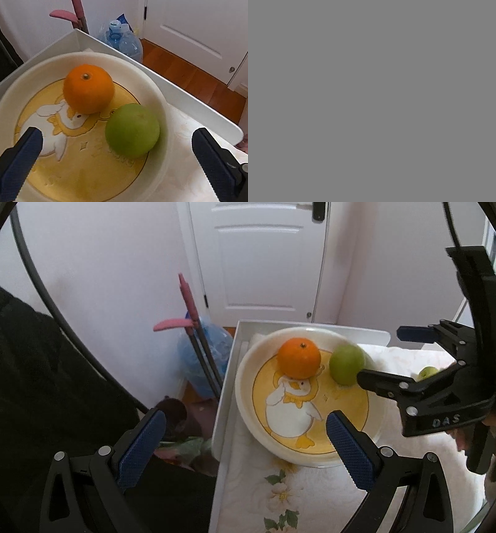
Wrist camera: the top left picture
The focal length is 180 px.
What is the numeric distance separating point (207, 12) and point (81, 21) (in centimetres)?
81.6

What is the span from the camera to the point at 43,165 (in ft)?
0.568

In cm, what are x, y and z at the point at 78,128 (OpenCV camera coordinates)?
(-5.1, 3.3, 19.8)

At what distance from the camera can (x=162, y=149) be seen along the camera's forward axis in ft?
0.536

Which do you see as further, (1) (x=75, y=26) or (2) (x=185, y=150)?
(1) (x=75, y=26)

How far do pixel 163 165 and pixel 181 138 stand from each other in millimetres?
57

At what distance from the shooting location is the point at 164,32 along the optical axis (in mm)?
1188

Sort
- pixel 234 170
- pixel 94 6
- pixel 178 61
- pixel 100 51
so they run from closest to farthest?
pixel 234 170 → pixel 100 51 → pixel 94 6 → pixel 178 61

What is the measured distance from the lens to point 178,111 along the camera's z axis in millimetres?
210

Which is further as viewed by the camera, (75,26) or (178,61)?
(178,61)

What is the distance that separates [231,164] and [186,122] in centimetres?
13.3

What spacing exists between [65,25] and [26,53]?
9.18 inches

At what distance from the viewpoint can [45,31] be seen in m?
0.696

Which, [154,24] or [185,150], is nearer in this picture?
[185,150]

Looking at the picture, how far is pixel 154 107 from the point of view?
0.634 ft

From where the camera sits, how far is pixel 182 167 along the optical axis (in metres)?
0.180

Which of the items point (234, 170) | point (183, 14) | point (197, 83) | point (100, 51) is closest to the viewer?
point (234, 170)

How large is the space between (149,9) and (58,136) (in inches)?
45.97

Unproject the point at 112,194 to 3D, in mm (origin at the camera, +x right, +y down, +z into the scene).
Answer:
(-11, 94, 162)

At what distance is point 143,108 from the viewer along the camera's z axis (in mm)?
165

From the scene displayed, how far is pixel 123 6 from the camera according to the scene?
3.348ft

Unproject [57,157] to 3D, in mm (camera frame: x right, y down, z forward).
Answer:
(-71, 63, 180)

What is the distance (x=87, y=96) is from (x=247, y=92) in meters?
1.253
